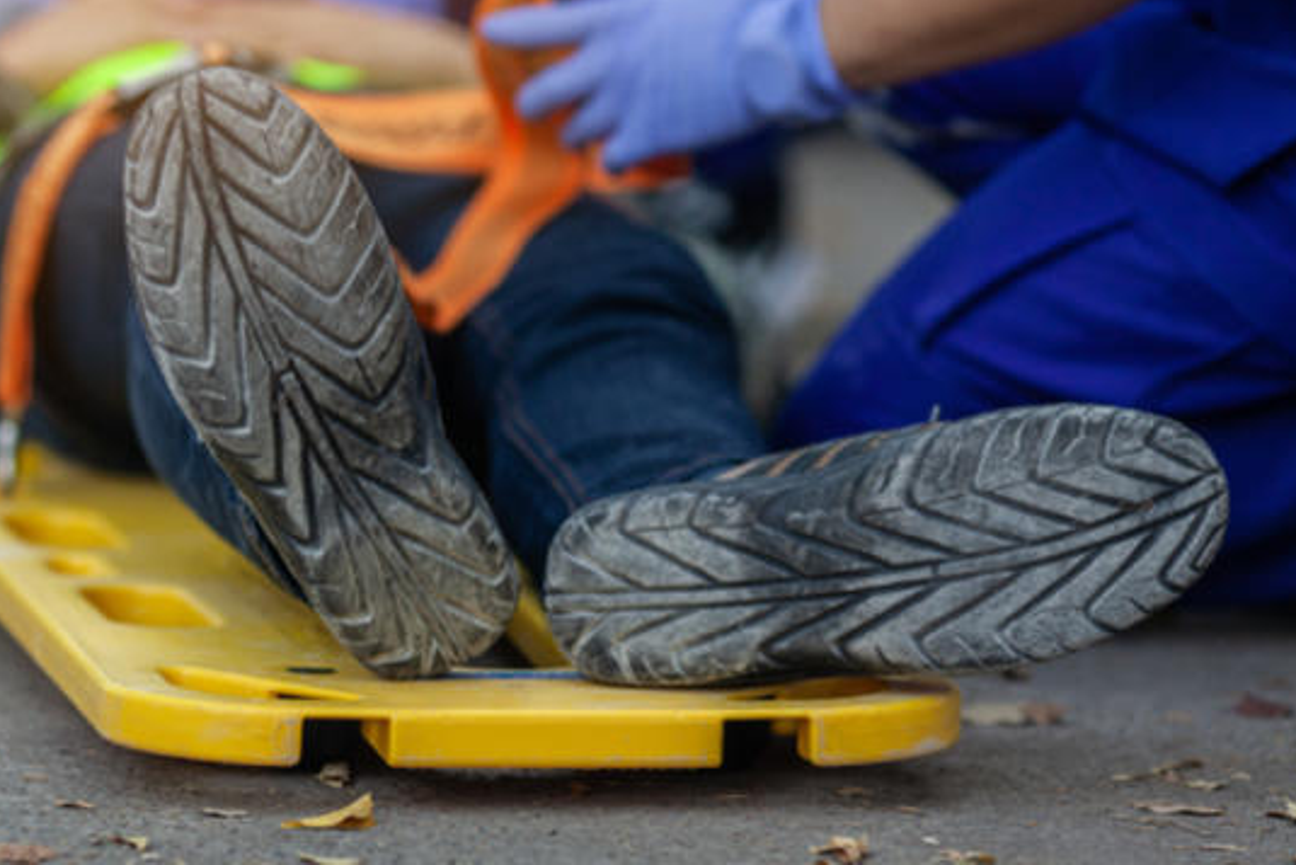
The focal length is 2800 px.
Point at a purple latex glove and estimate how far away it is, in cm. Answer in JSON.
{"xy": [677, 54], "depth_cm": 158.5}
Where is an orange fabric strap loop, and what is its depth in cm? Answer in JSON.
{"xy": [522, 146], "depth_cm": 160.9}
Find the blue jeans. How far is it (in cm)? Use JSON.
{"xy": [507, 371], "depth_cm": 146.6}
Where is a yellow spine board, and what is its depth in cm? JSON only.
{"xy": [284, 669], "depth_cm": 134.2}
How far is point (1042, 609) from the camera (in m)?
1.228
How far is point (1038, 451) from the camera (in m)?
1.224
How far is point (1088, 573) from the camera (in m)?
1.222
